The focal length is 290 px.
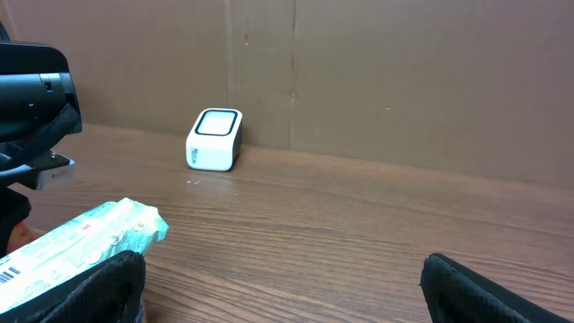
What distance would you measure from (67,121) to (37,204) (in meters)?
0.312

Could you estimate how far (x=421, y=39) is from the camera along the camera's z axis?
1.649 feet

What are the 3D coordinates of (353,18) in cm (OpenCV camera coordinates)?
(12.5, -25.4, 51.9)

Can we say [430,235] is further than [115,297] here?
Yes

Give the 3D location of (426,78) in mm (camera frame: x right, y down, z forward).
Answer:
(257, -148, 524)

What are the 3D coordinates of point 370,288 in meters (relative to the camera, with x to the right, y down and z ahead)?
(0.094, 0.139, 0.315)

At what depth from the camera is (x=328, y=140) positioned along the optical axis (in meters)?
0.625

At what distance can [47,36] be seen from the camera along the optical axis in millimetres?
736

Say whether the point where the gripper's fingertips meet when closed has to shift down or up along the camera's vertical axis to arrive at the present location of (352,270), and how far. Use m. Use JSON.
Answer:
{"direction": "down", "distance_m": 0.093}

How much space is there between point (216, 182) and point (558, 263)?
1.612ft

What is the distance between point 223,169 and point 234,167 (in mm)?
31

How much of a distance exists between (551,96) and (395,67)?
25.6cm

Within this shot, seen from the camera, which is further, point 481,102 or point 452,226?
point 481,102

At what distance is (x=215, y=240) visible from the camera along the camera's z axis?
0.377 meters

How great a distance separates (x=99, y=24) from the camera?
678 mm

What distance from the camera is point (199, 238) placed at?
38.0 cm

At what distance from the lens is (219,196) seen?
18.54 inches

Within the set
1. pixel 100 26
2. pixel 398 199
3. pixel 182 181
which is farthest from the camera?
pixel 100 26

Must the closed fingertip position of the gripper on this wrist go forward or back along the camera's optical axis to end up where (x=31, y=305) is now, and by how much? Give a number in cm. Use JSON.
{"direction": "back", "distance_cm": 3.5}

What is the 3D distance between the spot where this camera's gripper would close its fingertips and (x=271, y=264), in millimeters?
263

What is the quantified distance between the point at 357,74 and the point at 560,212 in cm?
39.9

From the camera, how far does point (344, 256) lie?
14.07 inches

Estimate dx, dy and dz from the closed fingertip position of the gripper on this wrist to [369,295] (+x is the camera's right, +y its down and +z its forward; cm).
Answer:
(9.1, 10.8, 21.1)

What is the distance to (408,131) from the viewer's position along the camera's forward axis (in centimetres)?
57.0

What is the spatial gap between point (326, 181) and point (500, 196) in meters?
0.300

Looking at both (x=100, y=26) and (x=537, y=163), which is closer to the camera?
(x=537, y=163)

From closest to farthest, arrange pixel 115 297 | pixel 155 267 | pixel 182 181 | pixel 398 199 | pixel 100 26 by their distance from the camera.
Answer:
pixel 115 297 < pixel 155 267 < pixel 398 199 < pixel 182 181 < pixel 100 26
